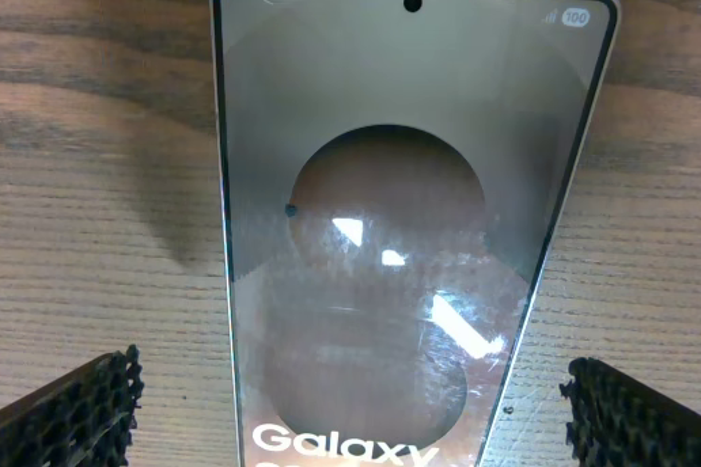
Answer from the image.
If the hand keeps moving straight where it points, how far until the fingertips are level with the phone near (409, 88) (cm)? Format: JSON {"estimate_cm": 2.7}
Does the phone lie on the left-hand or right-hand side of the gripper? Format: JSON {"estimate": "right"}
